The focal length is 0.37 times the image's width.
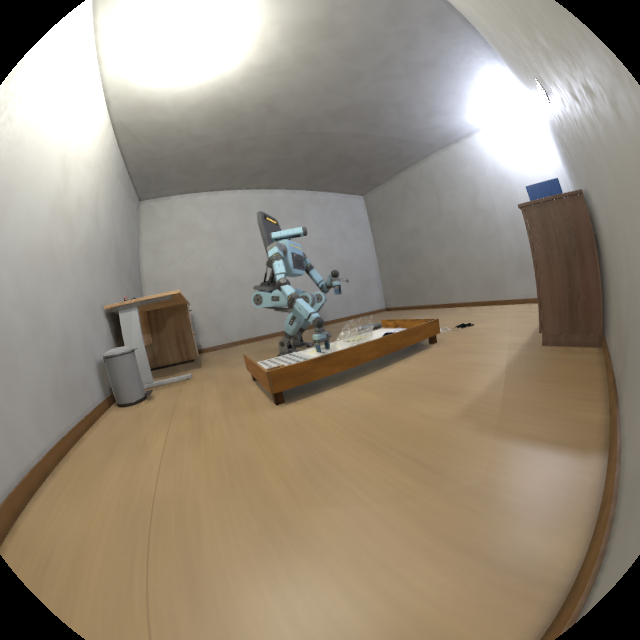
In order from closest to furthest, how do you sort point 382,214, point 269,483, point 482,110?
point 269,483
point 482,110
point 382,214

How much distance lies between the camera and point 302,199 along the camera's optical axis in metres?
3.917

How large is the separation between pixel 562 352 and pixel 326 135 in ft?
10.405

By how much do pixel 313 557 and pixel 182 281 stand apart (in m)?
3.525

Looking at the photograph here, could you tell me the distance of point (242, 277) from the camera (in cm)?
345.2

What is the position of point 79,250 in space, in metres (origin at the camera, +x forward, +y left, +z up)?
(0.976, 1.622, 0.469)

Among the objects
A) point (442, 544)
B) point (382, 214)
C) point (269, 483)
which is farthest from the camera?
point (382, 214)

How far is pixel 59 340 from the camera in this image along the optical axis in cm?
70.5

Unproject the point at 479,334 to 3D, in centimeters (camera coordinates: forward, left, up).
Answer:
(151.6, -119.5, -10.9)

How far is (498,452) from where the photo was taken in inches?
16.21

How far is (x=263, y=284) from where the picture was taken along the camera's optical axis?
2161mm

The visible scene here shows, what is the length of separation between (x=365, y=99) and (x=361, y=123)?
44.0cm

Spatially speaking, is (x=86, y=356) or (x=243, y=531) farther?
(x=86, y=356)

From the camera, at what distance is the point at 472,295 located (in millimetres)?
2997

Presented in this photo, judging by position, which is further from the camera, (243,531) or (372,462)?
(372,462)

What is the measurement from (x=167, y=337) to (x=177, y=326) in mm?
183

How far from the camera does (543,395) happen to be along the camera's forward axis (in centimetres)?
53.9

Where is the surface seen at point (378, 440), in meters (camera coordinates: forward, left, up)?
(0.635, -0.174, -0.358)

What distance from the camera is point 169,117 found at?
1.386 metres

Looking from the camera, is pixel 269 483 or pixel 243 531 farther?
pixel 269 483

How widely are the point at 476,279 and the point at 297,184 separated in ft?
10.653

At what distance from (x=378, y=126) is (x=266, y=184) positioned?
6.600 feet

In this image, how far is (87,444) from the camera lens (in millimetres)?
621
